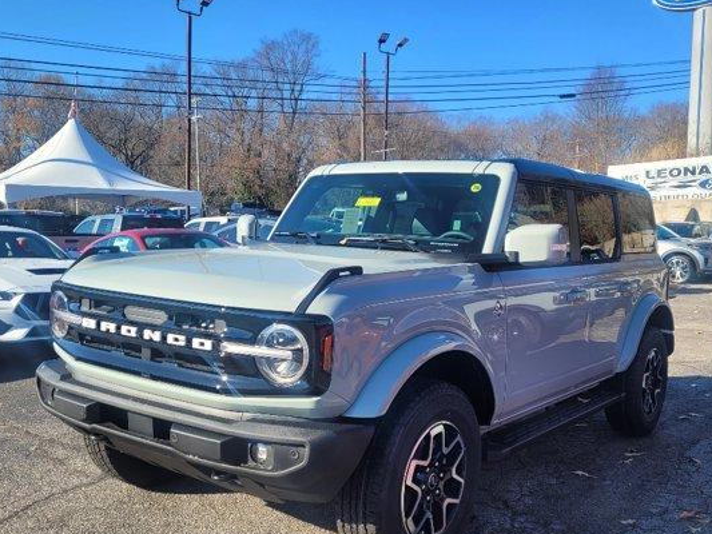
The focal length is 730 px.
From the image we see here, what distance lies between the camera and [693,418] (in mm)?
6191

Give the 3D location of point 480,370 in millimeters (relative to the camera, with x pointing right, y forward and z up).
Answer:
(618, 3619, -514)

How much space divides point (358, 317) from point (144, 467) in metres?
2.07

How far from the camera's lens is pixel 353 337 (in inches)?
114

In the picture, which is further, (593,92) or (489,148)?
(593,92)

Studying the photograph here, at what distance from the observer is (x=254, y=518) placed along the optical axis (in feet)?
12.8

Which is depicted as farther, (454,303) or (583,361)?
(583,361)

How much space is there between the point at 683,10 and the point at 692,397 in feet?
127

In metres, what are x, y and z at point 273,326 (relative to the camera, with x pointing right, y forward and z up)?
(-0.32, 2.82, -0.23)

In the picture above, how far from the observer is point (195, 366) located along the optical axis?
304cm

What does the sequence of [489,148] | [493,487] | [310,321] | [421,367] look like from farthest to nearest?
[489,148] → [493,487] → [421,367] → [310,321]

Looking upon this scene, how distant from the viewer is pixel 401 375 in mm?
3063

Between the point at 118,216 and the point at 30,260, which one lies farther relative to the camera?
the point at 118,216

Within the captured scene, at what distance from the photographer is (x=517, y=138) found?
55.3 metres

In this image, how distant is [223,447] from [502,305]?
1.66 m

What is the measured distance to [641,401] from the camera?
5.42m

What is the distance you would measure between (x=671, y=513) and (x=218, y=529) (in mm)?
2533

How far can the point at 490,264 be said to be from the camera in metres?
3.73

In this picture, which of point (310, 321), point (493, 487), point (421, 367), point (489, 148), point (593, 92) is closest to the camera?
point (310, 321)

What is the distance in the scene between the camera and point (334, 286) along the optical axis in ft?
9.63

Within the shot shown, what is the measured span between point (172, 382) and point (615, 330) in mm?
3289

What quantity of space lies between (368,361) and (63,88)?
6508 centimetres

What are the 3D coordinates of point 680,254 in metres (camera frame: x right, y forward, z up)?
(8.41, 18.81, 0.33)
